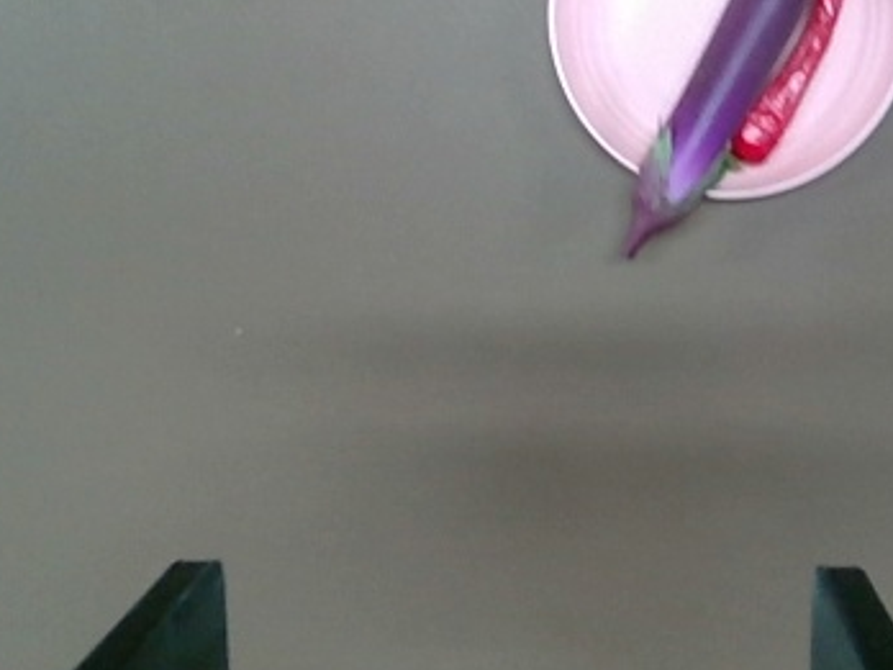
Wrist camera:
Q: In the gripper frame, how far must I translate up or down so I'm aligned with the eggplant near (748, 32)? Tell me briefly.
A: 12.2 cm up.
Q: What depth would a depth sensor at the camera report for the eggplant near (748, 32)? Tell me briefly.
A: 49.8 cm.
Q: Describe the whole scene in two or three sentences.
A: A pink plate sits at the top right on a plain grey surface, partly cut off by the edge of the photo. A purple eggplant and a long, wrinkled red item lie side by side on it, with the eggplant's stem end sticking out over the rim. Two dark gripper fingers show at the bottom left and bottom right, and the rest of the surface is mostly empty.
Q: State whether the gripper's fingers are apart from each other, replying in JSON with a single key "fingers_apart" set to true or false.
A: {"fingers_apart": true}
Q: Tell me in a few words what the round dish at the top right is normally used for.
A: Holding or serving food
